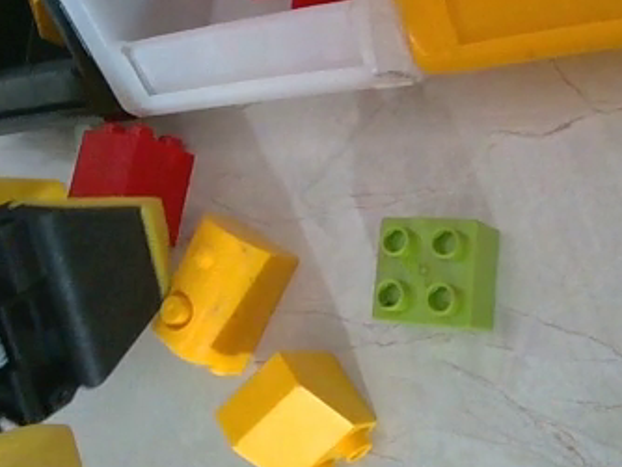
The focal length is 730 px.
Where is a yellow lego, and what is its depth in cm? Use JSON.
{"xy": [297, 419], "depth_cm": 21.8}
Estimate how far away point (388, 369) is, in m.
0.23
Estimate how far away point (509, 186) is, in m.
0.23
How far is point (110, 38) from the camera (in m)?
0.26
